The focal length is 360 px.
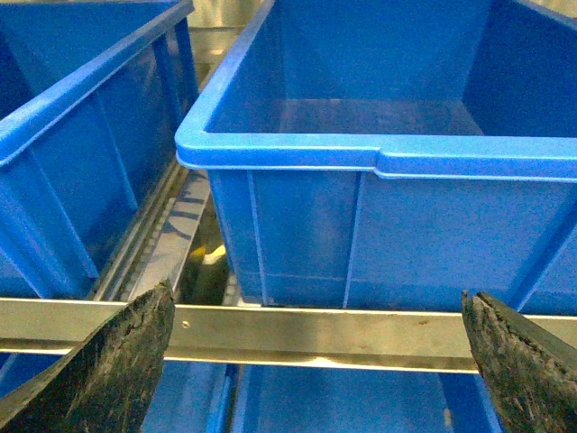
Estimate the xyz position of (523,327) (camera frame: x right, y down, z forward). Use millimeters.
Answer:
(52, 23, 78)

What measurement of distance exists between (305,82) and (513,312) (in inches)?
23.70

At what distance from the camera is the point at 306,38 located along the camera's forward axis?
582mm

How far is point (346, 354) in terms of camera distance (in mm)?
285

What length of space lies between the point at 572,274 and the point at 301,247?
0.19 metres

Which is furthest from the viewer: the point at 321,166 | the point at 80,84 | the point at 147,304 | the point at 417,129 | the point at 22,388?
the point at 417,129

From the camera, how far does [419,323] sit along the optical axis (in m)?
0.25

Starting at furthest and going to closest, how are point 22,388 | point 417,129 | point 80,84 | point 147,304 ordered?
point 417,129 → point 80,84 → point 147,304 → point 22,388

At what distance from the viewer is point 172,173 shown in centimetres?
47.3

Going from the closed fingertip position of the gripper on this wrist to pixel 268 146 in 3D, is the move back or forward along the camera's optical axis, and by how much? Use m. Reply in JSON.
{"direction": "forward", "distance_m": 0.087}

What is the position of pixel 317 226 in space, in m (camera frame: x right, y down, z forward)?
(0.020, 0.004, 0.239)

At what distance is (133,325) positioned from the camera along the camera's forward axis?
3.18 inches

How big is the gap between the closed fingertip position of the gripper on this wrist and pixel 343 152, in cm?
10.6

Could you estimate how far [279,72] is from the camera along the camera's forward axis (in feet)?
1.86

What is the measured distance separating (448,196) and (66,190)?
285mm

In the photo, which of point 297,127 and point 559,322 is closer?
point 559,322

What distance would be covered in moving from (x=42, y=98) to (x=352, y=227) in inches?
9.45

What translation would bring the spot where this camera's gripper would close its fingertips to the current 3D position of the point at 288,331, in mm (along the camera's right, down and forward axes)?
(-7, 61, 171)

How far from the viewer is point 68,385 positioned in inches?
2.55

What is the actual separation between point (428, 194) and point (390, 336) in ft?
0.39

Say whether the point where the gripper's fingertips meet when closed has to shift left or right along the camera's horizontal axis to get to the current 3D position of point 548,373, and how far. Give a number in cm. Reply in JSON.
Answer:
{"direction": "right", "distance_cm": 4.4}

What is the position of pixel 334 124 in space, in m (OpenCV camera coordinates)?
(0.073, -0.153, 0.571)

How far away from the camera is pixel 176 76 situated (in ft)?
1.70

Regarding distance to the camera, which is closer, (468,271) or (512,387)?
(512,387)

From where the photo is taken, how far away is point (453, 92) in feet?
2.02

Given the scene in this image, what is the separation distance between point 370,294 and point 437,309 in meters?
0.06

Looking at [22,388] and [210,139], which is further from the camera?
[210,139]
